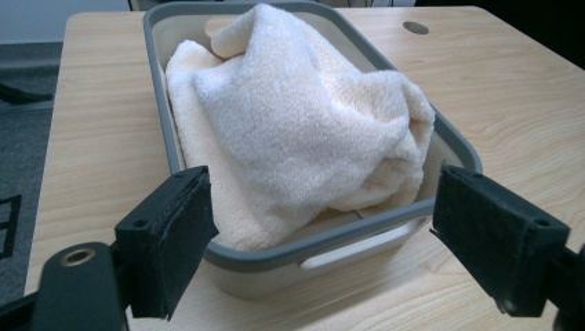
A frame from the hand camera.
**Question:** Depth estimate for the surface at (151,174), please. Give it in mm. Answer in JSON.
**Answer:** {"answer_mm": 261}

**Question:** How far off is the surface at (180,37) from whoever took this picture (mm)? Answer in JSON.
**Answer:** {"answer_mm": 297}

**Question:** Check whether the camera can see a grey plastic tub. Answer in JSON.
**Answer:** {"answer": true}

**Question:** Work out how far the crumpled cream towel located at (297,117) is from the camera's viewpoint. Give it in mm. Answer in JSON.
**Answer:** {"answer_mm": 164}

